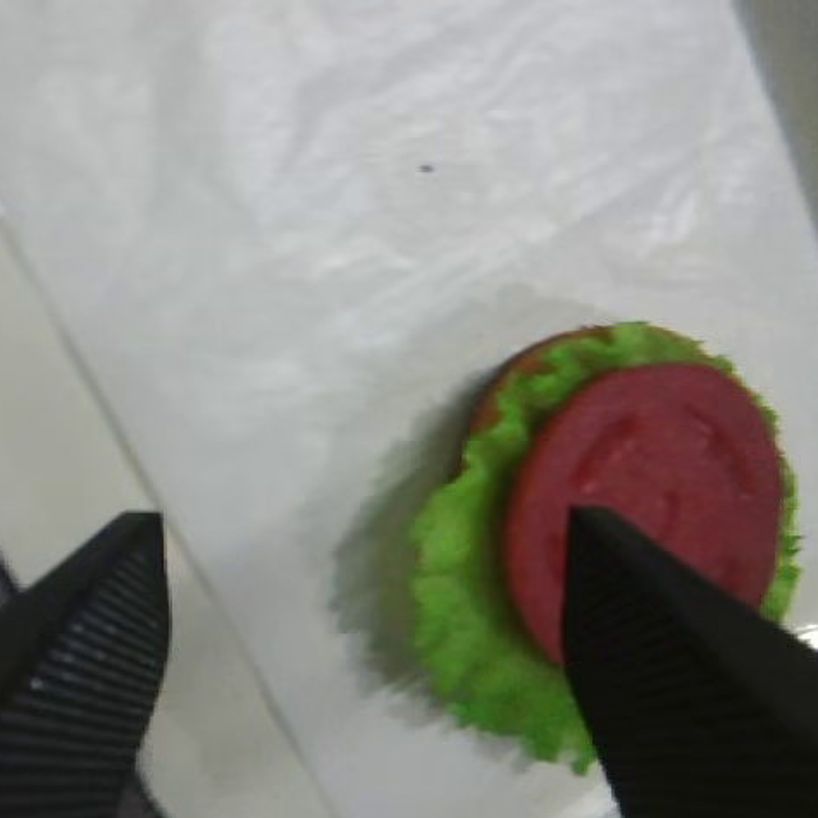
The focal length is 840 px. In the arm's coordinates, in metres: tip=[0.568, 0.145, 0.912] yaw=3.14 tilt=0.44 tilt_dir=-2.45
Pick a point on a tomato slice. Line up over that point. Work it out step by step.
Tomato slice: pixel (660, 443)
Going straight down, the gripper lands at: (244, 460)
Gap right in the picture ≈ 0.094 m
Gap up in the picture ≈ 0.003 m
Picture right, in the arm's axes = (cos(yaw), sin(yaw)) = (cos(3.14), sin(3.14)) = (-1.000, 0.002)
Picture up, in the arm's axes = (-sin(yaw), cos(yaw)) = (-0.002, -1.000)
Move = gap right × picture right + gap up × picture up = 0.094 × (-1.000, 0.002) + 0.003 × (-0.002, -1.000) = (-0.094, -0.003) m
New position = tip + move = (0.568, 0.145) + (-0.094, -0.003) = (0.474, 0.142) m
Length of the move = √((-0.094)² + (-0.003)²) = 0.094 m
Lined up before the move (within 0.02 m)? 0.094 ≥ 0.02, so no
